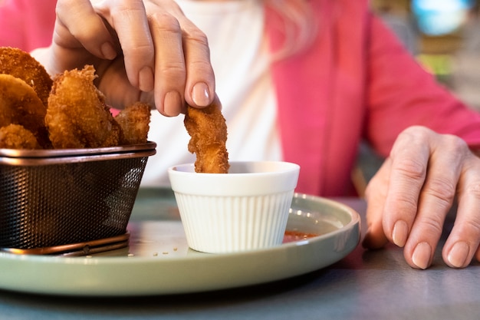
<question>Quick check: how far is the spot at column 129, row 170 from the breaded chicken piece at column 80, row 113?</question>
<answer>48 millimetres</answer>
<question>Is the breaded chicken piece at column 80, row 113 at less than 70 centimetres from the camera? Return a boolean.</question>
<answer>True</answer>
